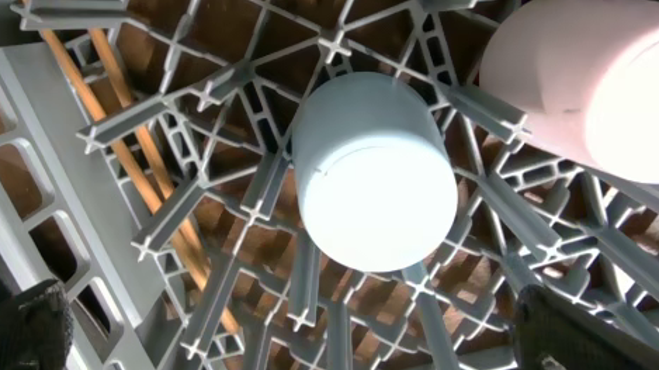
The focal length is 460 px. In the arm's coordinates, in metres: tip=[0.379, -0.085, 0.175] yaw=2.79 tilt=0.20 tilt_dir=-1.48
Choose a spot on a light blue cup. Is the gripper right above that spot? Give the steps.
Light blue cup: at (380, 175)
Going straight down, the gripper lands at: (303, 184)
Error right in the image: about 0.028 m
Error up in the image: about 0.006 m
Image right, in the arm's axes = (cos(yaw), sin(yaw)) = (cos(2.79), sin(2.79)) = (-0.939, 0.344)
Image up, in the arm's axes = (-sin(yaw), cos(yaw)) = (-0.344, -0.939)
Move = error right * image right + error up * image up = 0.028 * (-0.939, 0.344) + 0.006 * (-0.344, -0.939) = (-0.028, 0.004) m
Goal = tip + move = (0.379, -0.085) + (-0.028, 0.004) = (0.351, -0.081) m
Distance to move = sqrt((-0.028)^2 + 0.004^2) = 0.028 m
Lined up (within 0.02 m)? 0.028 >= 0.02, so no
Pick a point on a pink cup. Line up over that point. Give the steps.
Pink cup: at (618, 78)
Going straight down, the gripper lands at: (303, 184)
Error right in the image: about 0.102 m
Error up in the image: about 0.041 m
Image right, in the arm's axes = (cos(yaw), sin(yaw)) = (cos(2.79), sin(2.79)) = (-0.939, 0.344)
Image up, in the arm's axes = (-sin(yaw), cos(yaw)) = (-0.344, -0.939)
Move = error right * image right + error up * image up = 0.102 * (-0.939, 0.344) + 0.041 * (-0.344, -0.939) = (-0.110, -0.003) m
Goal = tip + move = (0.379, -0.085) + (-0.110, -0.003) = (0.269, -0.088) m
Distance to move = sqrt((-0.110)^2 + (-0.003)^2) = 0.110 m
Lined up before moving (within 0.02 m)? 0.110 >= 0.02, so no
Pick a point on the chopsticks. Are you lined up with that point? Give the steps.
Chopsticks: at (83, 87)
Going straight down, the gripper lands at: (303, 184)
Error right in the image: about -0.128 m
Error up in the image: about 0.023 m
Image right, in the arm's axes = (cos(yaw), sin(yaw)) = (cos(2.79), sin(2.79)) = (-0.939, 0.344)
Image up, in the arm's axes = (-sin(yaw), cos(yaw)) = (-0.344, -0.939)
Move = error right * image right + error up * image up = -0.128 * (-0.939, 0.344) + 0.023 * (-0.344, -0.939) = (0.112, -0.066) m
Goal = tip + move = (0.379, -0.085) + (0.112, -0.066) = (0.491, -0.151) m
Distance to move = sqrt(0.112^2 + (-0.066)^2) = 0.130 m
Lined up (within 0.02 m)? 0.130 >= 0.02, so no
